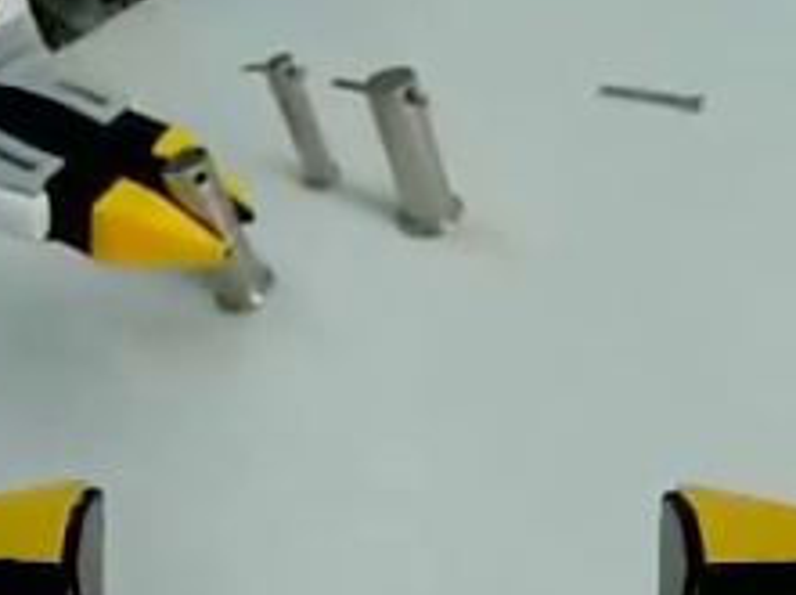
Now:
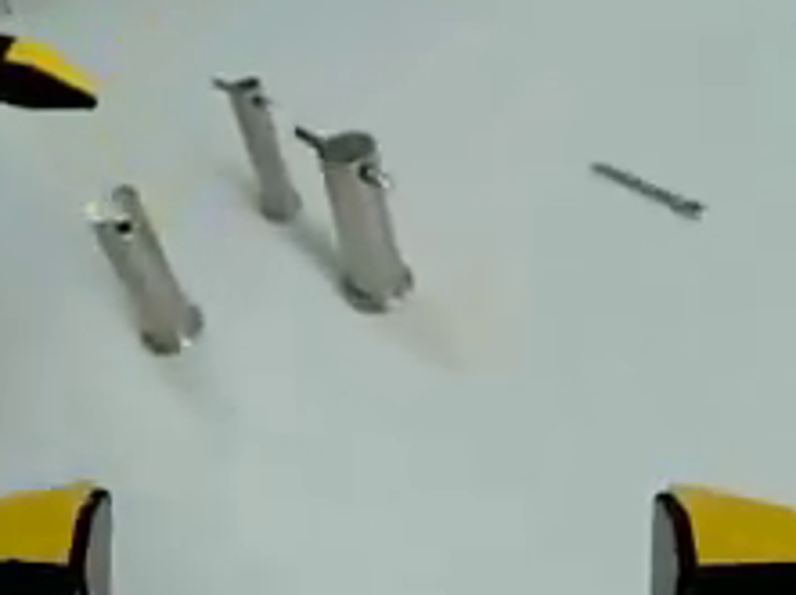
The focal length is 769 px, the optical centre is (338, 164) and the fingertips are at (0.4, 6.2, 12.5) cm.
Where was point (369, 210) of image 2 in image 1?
[417, 137]
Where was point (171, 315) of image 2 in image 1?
[240, 275]
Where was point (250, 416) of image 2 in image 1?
[319, 357]
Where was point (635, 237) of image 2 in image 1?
[648, 141]
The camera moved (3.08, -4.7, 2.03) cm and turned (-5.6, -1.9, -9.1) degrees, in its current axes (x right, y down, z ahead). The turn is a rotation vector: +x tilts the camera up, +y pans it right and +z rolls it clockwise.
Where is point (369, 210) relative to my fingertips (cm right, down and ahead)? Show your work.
Match in image 1: (417, 137)
Lens distortion: small
Without the rotation = (417, 137) rotated by (5.6, 1.9, 9.1) degrees = (453, 76)
Disparity in y = 76 - 210 = -134 px
Pixels from centre = 76 - 164 = -88 px
Depth = (focal length * move down - pixels from centre * move ahead) / disparity = (769 * (-4.7) - (-88) * 2.03) / (-134) = (-3614.3 - (-178.64)) / (-134) = -3435.66 / (-134) = 25.6 cm
Right of the camera = (x - centre x) * depth / focal length = (369 - 338) * 25.6 / 769 = 1.0 cm
Down from the camera = (y - centre y) * depth / focal length = (210 - 164) * 25.6 / 769 = 1.5 cm
Offset = (right, down, depth) - fingertips = (1.0, 1.5, 25.6) - (0.4, 6.2, 12.5) = (0.6, -4.7, 13.1) cm
Between the fingers? no
